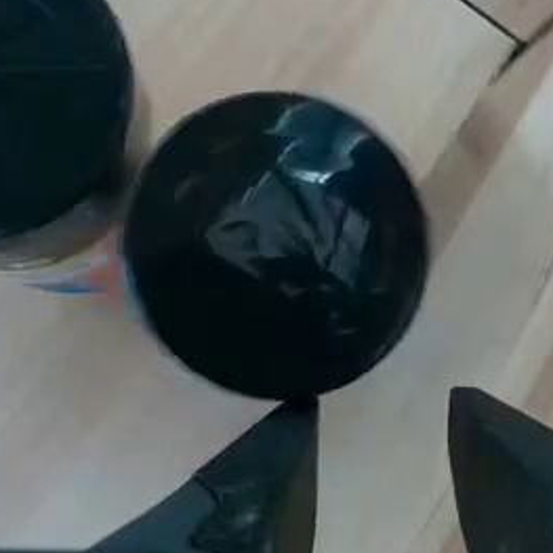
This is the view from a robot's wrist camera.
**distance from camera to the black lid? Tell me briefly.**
Somewhere near 96 mm.

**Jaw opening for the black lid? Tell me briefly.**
About 44 mm.

